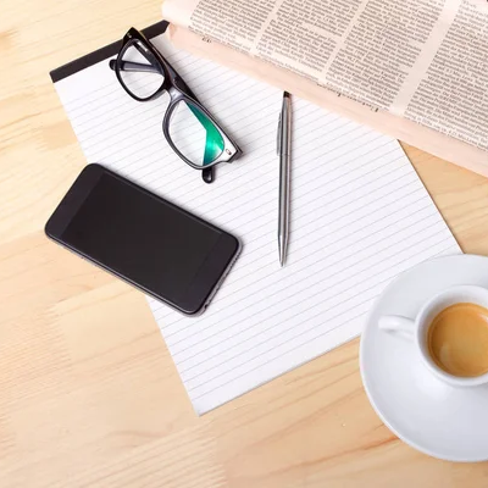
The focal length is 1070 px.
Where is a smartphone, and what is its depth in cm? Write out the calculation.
Position in the image: (143, 239)
Opposite edges: (62, 200), (221, 281)
Span in pixels = sqrt((221 - 62)**2 + (281 - 200)**2) = 178 px
True span ~ 13.0 cm
Distance = focal length * true span / span in pixels = 1070 * 13.0 / 178 = 78.1 cm
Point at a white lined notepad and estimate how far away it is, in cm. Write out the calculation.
Position in the image: (242, 200)
Opposite edges: (95, 65), (366, 314)
Span in pixels = sqrt((366 - 95)**2 + (314 - 65)**2) = 368 px
True span ~ 26.6 cm
Distance = focal length * true span / span in pixels = 1070 * 26.6 / 368 = 77.3 cm
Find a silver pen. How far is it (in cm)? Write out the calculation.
Position in the image: (284, 173)
Opposite edges: (282, 265), (286, 92)
Span in pixels = sqrt((286 - 282)**2 + (265 - 92)**2) = 173 px
True span ~ 12.8 cm
Distance = focal length * true span / span in pixels = 1070 * 12.8 / 173 = 79.2 cm
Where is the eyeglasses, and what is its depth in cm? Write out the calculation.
Position in the image: (181, 106)
Opposite edges: (122, 38), (218, 162)
Span in pixels = sqrt((218 - 122)**2 + (162 - 38)**2) = 157 px
True span ~ 11.9 cm
Distance = focal length * true span / span in pixels = 1070 * 11.9 / 157 = 81.1 cm
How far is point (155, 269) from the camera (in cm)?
77.4
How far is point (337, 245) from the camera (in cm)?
77.0
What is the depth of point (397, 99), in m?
0.781
